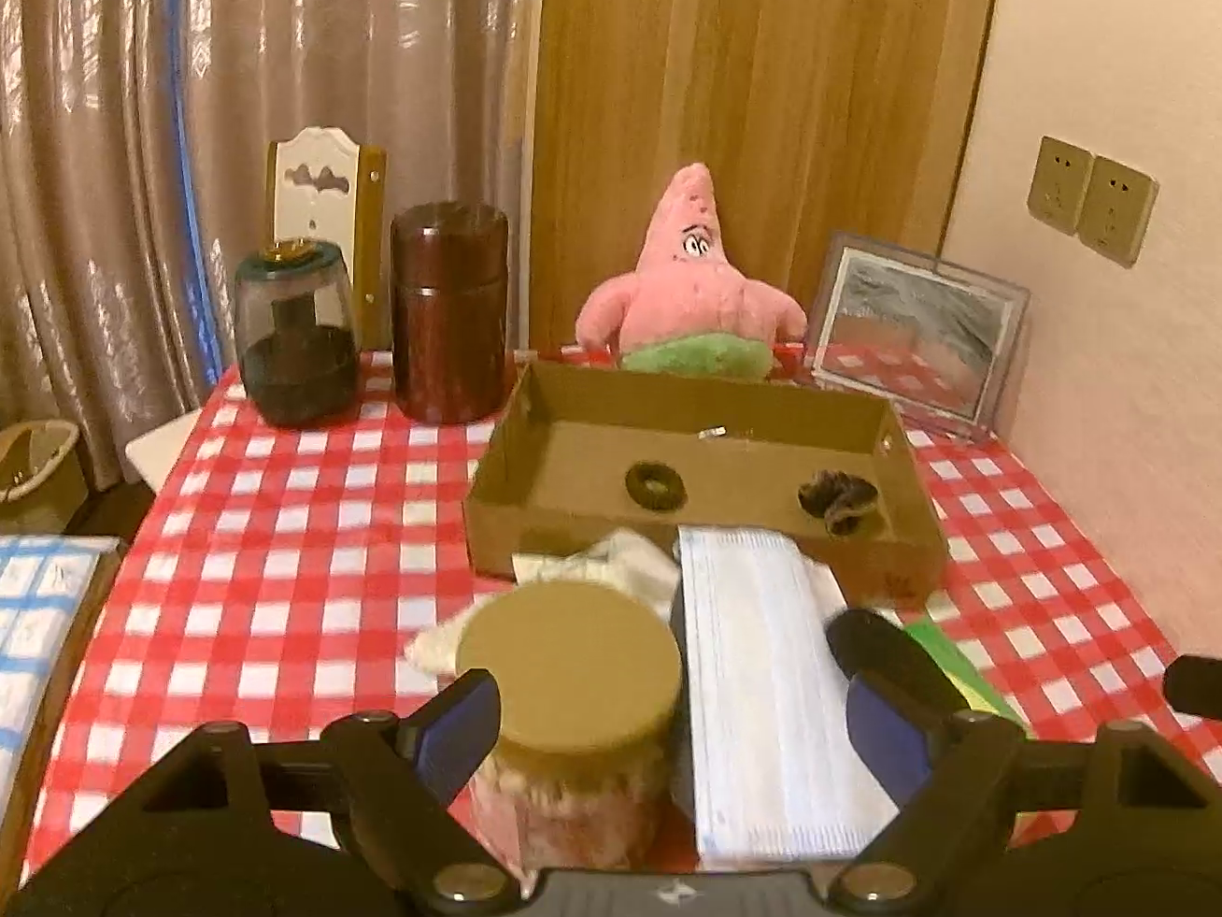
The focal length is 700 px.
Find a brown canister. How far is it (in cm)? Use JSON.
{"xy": [447, 314], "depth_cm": 57.1}
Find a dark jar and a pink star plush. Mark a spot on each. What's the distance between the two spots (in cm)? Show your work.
Dark jar: pixel (295, 341), depth ≈ 56.0 cm
Pink star plush: pixel (688, 280), depth ≈ 62.7 cm
Gap across the image ≈ 36.5 cm
Depth gap = 62.7 - 56.0 = 6.7 cm
Total distance = √(gap across the image² + depth gap²) = √(36.5² + 6.7²) = 37.1 cm
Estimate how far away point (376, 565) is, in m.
0.481
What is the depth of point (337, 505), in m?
0.524
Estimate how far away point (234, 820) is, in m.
0.062
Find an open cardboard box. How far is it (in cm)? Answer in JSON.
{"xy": [498, 519], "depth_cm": 45.2}
